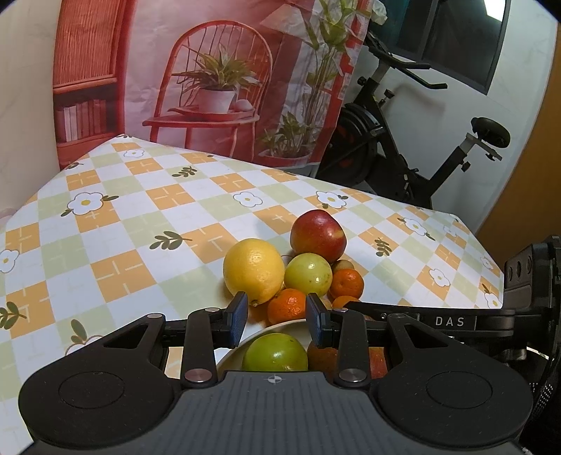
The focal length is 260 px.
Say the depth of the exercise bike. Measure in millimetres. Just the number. 1014
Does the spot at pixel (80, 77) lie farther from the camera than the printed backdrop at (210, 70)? nope
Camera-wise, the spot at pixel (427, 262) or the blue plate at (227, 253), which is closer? can't see any blue plate
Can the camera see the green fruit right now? yep
